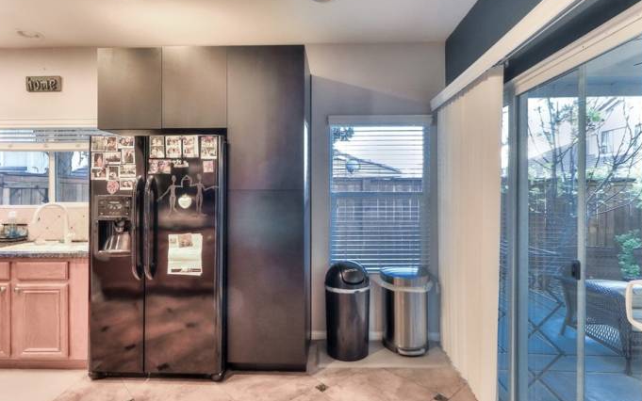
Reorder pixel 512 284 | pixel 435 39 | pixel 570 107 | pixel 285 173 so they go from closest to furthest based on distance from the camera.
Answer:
pixel 570 107
pixel 512 284
pixel 285 173
pixel 435 39

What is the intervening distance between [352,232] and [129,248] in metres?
1.89

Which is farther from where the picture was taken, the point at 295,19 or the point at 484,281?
the point at 295,19

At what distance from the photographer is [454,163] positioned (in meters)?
2.53

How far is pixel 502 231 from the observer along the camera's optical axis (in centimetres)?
216

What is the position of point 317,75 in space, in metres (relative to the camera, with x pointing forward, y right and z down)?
(3.11, -0.04, -1.21)

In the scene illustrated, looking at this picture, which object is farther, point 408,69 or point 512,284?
point 408,69

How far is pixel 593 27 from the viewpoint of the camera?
4.68 feet

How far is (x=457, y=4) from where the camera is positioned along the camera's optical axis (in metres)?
2.43

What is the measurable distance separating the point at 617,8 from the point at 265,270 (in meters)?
2.40

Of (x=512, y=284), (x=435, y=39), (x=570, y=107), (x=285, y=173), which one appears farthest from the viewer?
(x=435, y=39)

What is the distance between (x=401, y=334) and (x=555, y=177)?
1736 millimetres

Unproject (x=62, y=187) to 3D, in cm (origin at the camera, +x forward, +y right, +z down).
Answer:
(320, -264, -13)

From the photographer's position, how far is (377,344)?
2.98 m

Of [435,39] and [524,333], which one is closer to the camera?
[524,333]

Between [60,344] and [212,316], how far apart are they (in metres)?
1.32

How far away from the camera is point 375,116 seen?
120 inches

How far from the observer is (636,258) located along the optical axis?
1.39 metres

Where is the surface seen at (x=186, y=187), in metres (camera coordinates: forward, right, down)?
(2.33, -1.00, -0.09)

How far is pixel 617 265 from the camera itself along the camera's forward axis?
148 centimetres

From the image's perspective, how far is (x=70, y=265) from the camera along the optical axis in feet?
8.23

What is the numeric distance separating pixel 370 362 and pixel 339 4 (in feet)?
9.42

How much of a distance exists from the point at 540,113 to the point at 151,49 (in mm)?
2803
